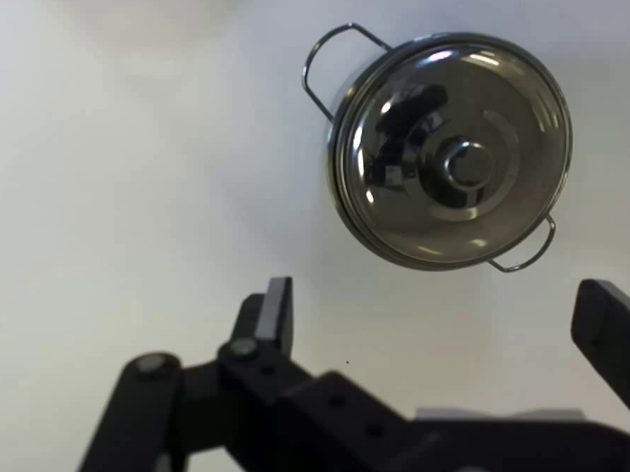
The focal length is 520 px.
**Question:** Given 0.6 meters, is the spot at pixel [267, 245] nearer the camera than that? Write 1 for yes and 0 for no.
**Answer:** 1

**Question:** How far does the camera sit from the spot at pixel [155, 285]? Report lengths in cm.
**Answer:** 29 centimeters.

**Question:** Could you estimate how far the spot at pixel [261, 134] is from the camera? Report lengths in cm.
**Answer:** 26 centimeters.

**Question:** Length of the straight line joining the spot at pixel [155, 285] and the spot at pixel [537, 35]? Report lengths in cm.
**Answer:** 24 centimeters.

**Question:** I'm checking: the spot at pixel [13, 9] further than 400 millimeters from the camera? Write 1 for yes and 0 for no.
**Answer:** 0

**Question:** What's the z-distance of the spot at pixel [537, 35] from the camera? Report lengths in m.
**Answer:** 0.25 meters.

